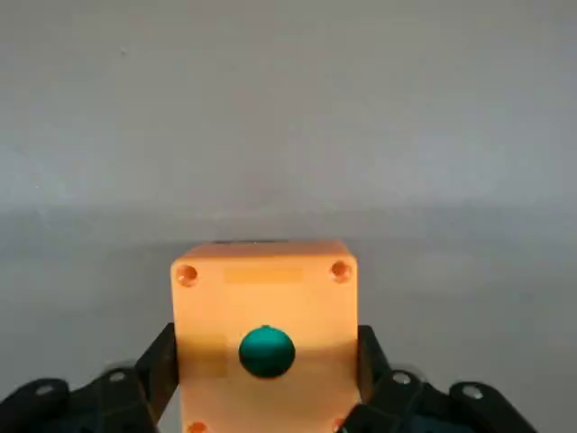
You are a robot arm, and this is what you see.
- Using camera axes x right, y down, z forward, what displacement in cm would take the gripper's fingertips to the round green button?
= (-0.1, 0.2, -1.5)
